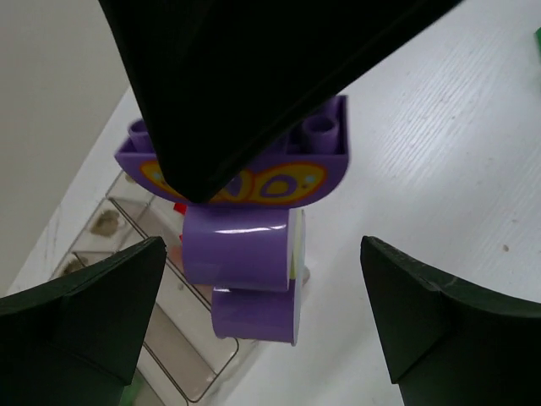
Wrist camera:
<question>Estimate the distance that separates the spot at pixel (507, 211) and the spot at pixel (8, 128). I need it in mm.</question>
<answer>~528 mm</answer>
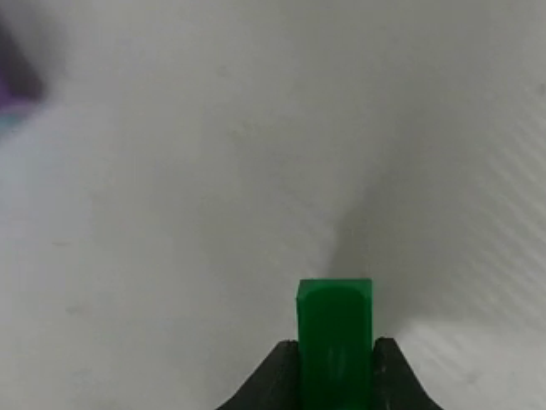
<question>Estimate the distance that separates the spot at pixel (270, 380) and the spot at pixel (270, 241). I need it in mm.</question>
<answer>~53 mm</answer>
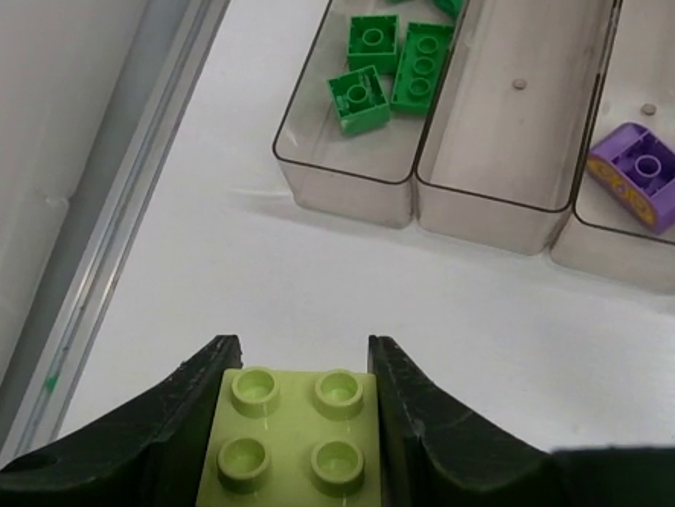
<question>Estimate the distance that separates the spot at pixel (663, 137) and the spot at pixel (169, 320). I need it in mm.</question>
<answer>~315 mm</answer>
